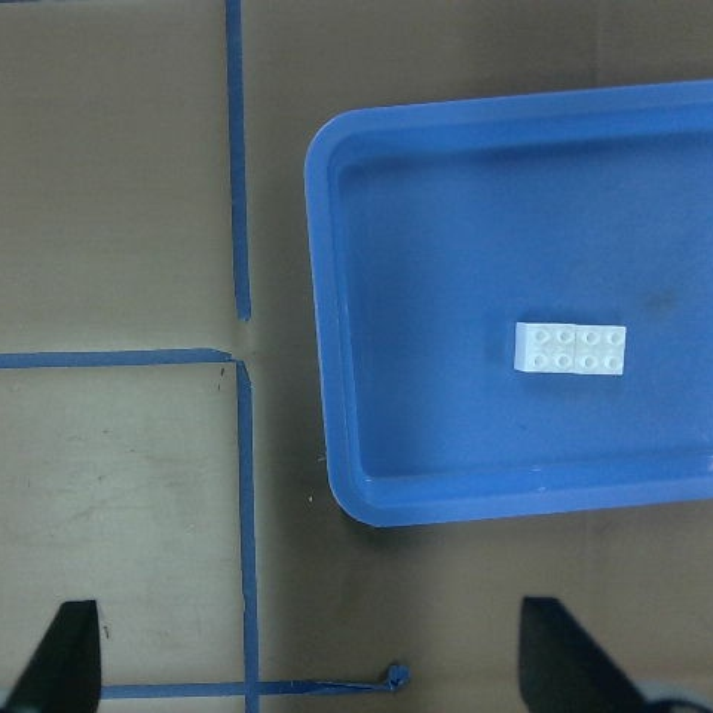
### How does the arm need to move the fingertips, in the gripper frame, to reach the blue tray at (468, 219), in centimeters? Answer in a sentence.
The move that takes the tool tip to the blue tray, in its own frame, is 12.8 cm to the right, 11.9 cm up and 31.4 cm forward.

